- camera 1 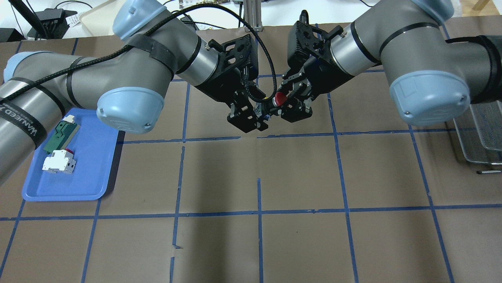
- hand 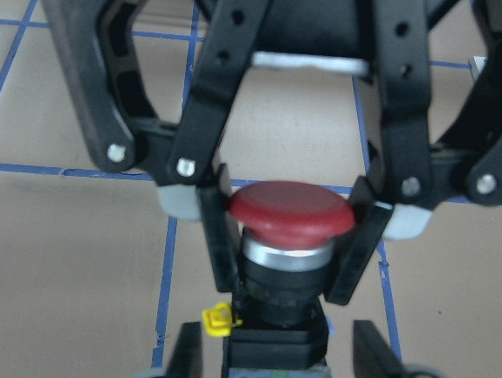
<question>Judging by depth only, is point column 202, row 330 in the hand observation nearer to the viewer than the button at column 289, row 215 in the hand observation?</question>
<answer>No.</answer>
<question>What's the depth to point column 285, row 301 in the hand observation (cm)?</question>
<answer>12.3 cm.</answer>
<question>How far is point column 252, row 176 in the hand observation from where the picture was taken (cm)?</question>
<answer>49.4 cm.</answer>
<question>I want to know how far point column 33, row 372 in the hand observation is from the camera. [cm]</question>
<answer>36.3 cm.</answer>
